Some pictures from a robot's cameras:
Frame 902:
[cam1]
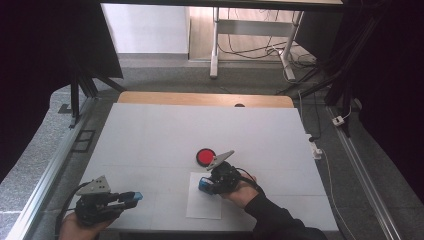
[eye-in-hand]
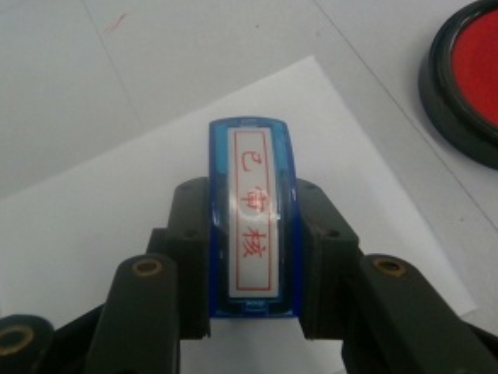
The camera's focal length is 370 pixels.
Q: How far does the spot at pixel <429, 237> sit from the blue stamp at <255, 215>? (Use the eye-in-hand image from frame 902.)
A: Just about 7.3cm.
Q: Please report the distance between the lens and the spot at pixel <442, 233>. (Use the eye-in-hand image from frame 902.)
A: It's roughly 13.0cm from the lens.
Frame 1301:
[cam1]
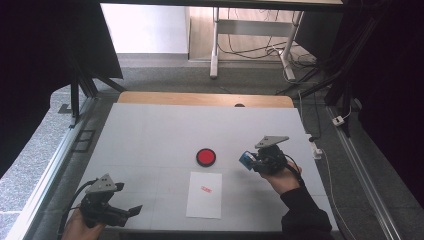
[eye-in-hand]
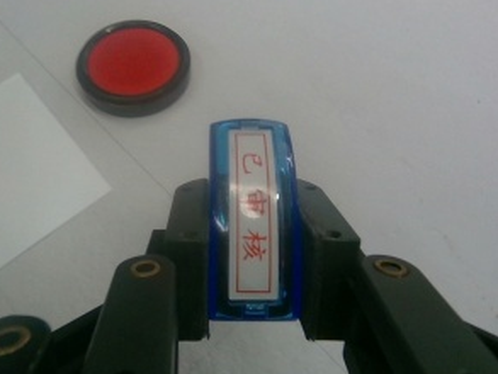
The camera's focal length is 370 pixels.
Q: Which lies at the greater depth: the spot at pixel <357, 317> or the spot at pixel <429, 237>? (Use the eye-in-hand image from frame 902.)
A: The more distant is the spot at pixel <429, 237>.
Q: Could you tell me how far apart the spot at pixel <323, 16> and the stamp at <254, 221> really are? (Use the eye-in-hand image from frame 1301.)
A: ~22.5cm
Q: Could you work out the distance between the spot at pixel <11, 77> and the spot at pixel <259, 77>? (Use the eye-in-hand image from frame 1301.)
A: ~15.7cm
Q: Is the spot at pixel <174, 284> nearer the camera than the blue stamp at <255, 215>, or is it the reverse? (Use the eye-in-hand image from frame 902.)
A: Closer: the spot at pixel <174, 284>
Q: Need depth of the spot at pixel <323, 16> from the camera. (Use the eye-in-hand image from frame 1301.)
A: The spot at pixel <323, 16> sits about 26.6cm away.
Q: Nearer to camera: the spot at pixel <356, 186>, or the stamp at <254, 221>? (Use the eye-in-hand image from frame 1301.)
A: The stamp at <254, 221> sits closer.
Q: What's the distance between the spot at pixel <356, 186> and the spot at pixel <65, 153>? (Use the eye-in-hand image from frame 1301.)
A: I'd say 16.2cm.
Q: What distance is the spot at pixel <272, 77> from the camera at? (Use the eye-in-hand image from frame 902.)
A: Around 15.3cm.
